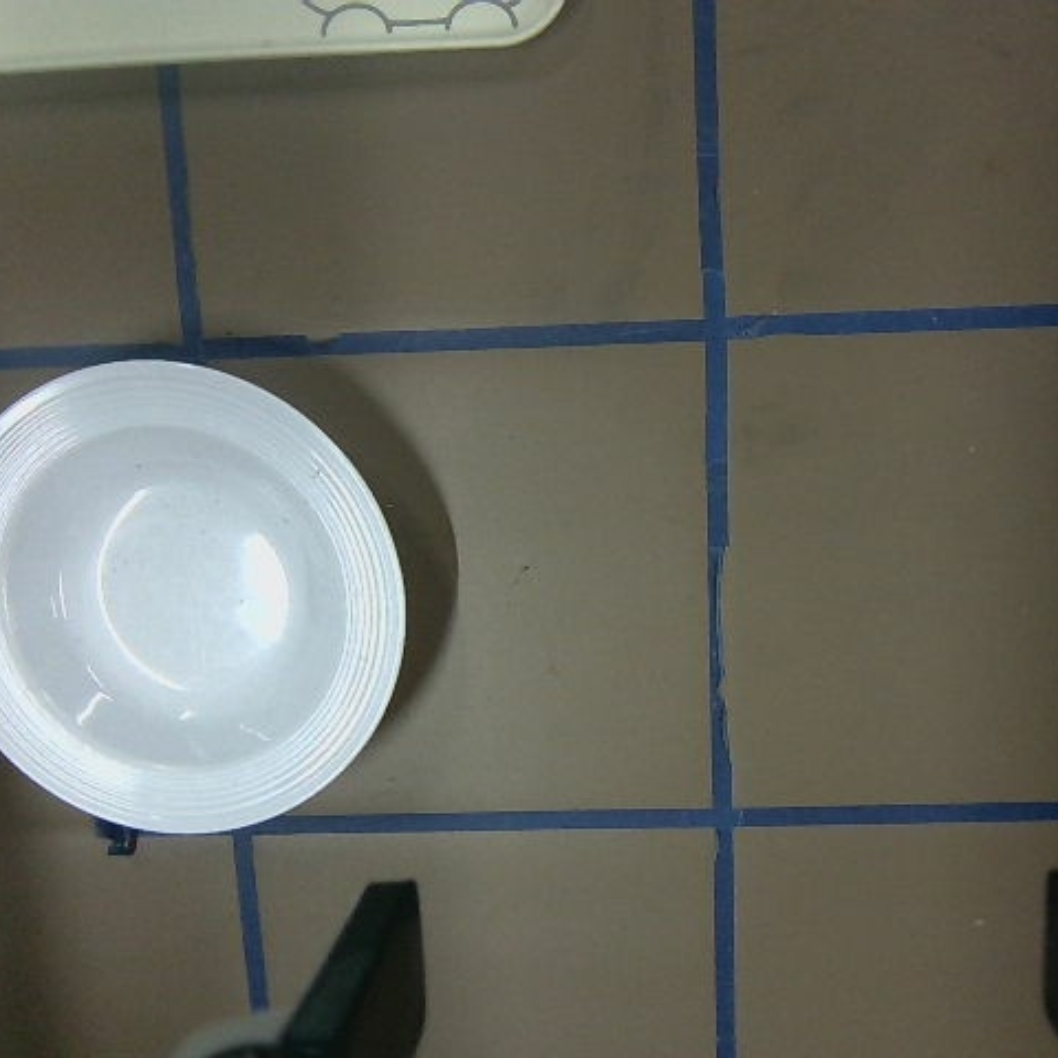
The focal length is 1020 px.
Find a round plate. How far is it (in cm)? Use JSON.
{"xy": [170, 596], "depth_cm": 49.2}
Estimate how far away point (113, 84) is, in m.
0.462
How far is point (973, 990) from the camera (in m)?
0.519
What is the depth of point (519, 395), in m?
0.479
